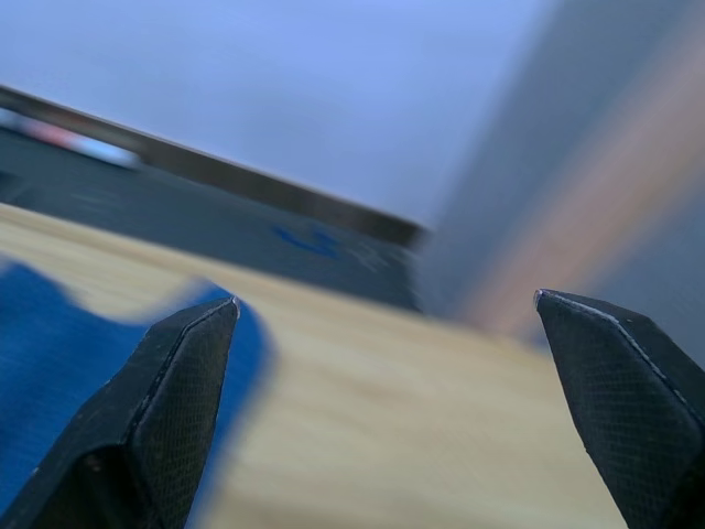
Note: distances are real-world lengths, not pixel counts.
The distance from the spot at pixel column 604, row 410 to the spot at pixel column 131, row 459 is 3 inches.
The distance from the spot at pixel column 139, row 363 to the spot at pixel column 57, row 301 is 7 inches.
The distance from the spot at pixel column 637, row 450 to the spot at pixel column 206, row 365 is 3 inches.
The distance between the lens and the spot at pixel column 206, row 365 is 3 inches.
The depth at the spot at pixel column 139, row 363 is 3 inches.
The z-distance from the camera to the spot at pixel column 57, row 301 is 8 inches.
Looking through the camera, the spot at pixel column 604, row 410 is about 3 inches away.
